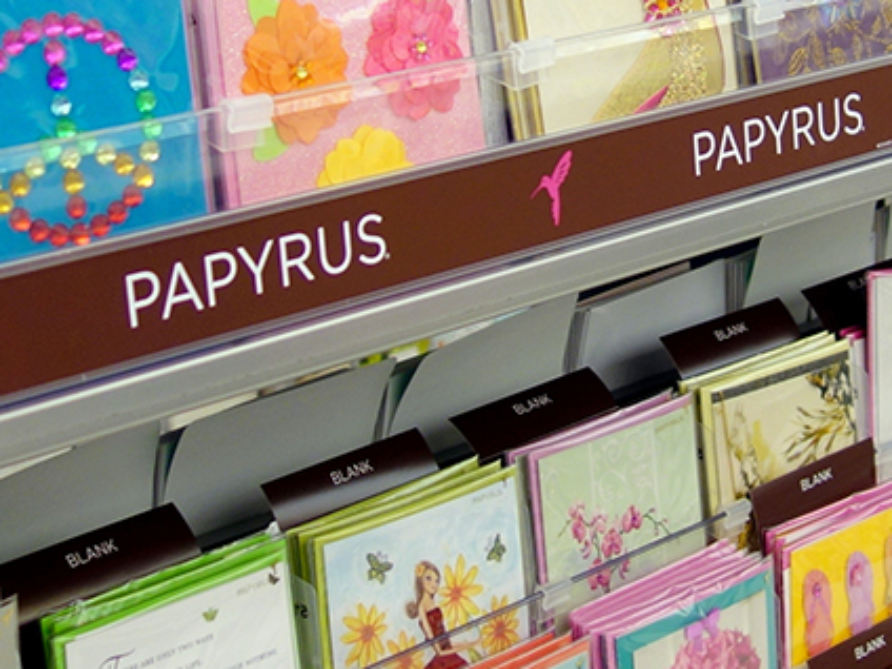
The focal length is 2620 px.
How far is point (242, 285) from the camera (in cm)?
106.0
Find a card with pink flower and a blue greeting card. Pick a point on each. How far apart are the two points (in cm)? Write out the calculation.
Card with pink flower: at (337, 64), depth ≈ 117.6 cm
Blue greeting card: at (47, 83), depth ≈ 107.6 cm
Offset across the image ≈ 10.6 cm
Depth offset = 117.6 − 107.6 = 10.0 cm
Total distance = √(offset across the image² + depth offset²) = √(10.6² + 10.0²) = 14.6 cm
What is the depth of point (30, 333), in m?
1.002
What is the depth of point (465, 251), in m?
1.138
